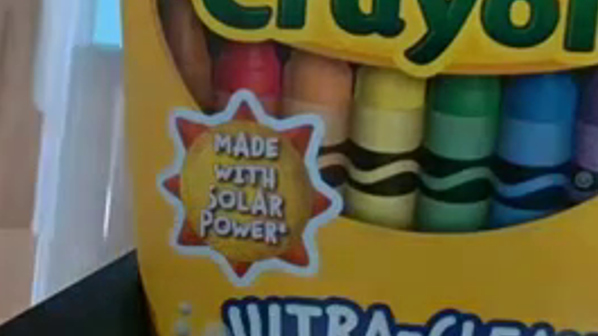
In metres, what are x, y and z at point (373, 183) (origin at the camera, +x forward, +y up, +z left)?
(0.079, -0.002, -0.008)

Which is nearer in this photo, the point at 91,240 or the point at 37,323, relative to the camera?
the point at 37,323

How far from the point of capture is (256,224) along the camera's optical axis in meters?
0.08

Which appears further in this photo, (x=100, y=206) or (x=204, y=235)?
(x=100, y=206)

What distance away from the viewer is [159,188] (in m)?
0.08

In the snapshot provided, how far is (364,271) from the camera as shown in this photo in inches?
3.21

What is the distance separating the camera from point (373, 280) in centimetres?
8.2

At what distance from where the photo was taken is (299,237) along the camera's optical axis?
0.268 ft

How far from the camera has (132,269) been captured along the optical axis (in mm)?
97

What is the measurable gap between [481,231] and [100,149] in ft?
0.38

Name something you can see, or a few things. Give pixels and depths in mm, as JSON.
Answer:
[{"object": "crayon box", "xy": [443, 170], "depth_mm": 78}]

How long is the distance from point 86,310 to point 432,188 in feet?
0.13

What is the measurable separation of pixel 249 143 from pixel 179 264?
0.02 m

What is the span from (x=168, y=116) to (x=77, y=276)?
0.340 ft

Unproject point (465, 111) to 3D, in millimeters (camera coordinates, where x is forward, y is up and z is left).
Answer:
(76, 6, -17)

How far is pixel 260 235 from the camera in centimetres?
8.2

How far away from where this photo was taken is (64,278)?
0.17 m
